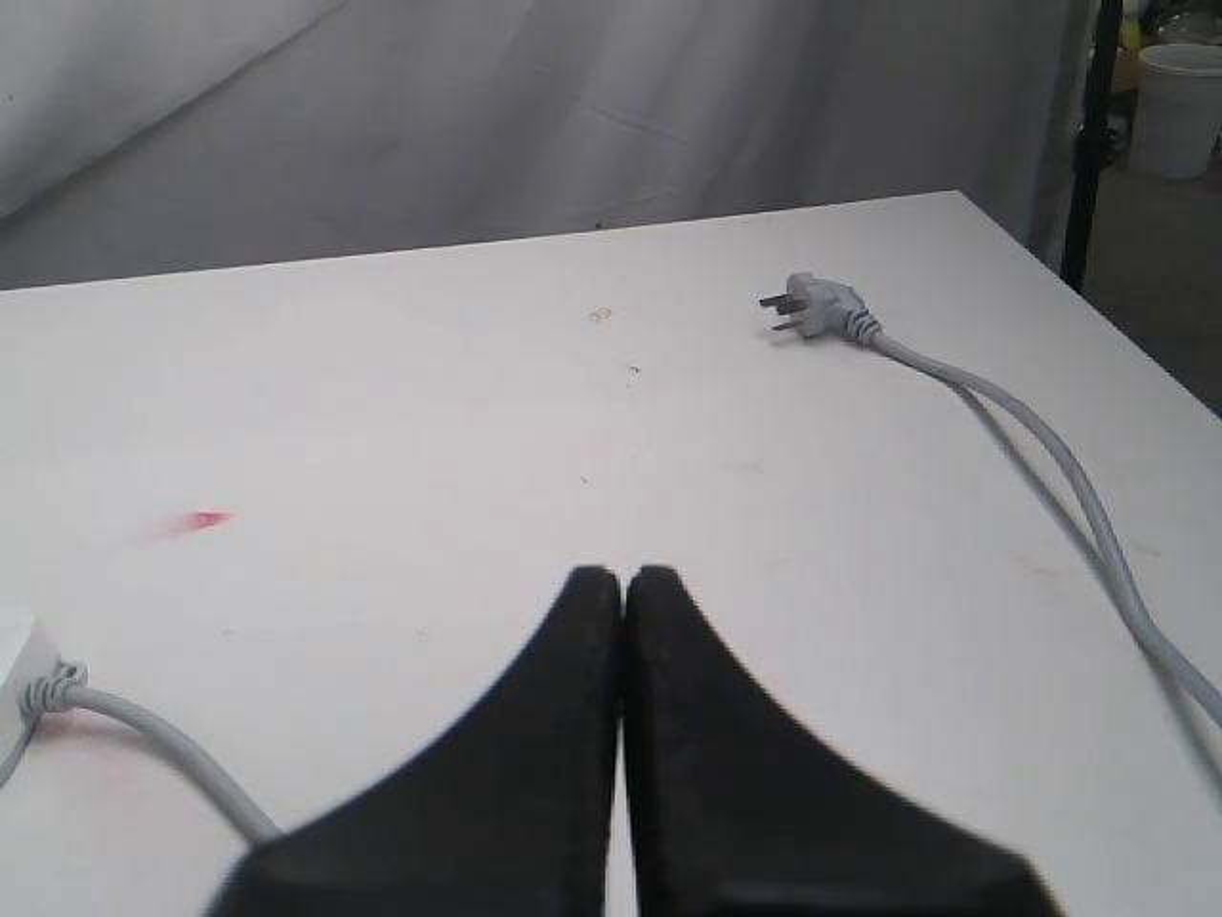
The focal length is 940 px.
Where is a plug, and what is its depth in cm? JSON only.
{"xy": [821, 306], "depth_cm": 51.5}
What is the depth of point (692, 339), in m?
0.536
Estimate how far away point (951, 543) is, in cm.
38.3
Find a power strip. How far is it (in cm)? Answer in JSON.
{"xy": [35, 648], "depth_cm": 33.5}
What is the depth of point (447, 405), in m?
0.495
